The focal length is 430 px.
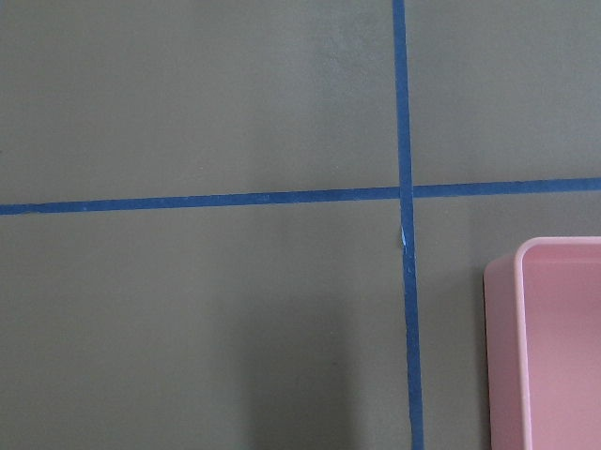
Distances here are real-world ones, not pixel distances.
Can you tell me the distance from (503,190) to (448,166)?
1.86 inches

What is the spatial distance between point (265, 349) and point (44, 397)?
206 millimetres

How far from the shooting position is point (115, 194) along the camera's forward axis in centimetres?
39.6

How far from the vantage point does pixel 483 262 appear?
13.60 inches

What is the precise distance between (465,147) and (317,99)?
130 millimetres

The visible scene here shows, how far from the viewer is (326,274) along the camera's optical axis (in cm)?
36.2

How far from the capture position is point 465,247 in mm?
349

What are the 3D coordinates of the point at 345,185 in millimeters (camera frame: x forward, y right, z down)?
(368, 37, -33)

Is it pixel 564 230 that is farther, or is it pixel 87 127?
pixel 87 127

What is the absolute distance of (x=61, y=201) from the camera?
403 mm

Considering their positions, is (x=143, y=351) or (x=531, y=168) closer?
(x=531, y=168)

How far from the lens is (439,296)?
347 millimetres

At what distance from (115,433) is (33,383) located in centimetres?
9.0

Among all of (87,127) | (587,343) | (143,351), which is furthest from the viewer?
(87,127)

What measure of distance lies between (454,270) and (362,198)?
0.094m

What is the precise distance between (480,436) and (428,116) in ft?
0.843

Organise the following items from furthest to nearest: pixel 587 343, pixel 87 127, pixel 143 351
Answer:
pixel 87 127 → pixel 143 351 → pixel 587 343

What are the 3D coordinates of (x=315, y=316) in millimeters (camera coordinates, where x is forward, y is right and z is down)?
(359, 12, 77)

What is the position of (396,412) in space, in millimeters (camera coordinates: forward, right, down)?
(343, 75, 149)

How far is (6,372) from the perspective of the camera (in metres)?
0.392

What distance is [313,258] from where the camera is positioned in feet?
1.197

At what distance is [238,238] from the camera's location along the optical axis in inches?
14.79

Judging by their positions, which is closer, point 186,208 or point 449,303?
point 449,303
